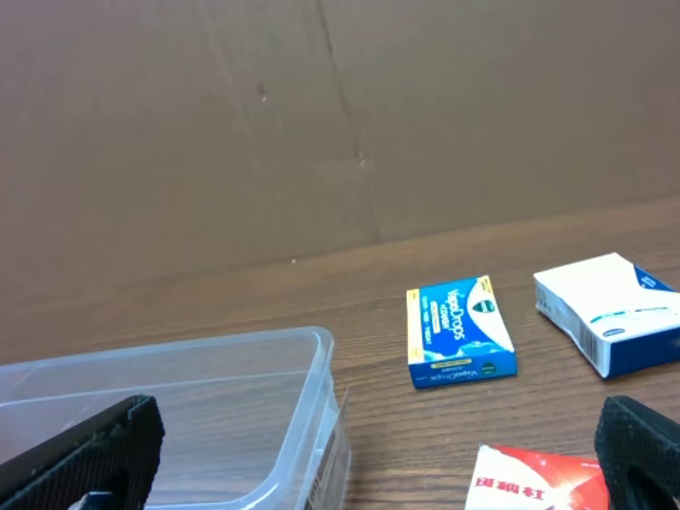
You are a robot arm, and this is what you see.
Q1. Is the blue box seen at <459, 342>'s width bigger than 14 cm?
A1. no

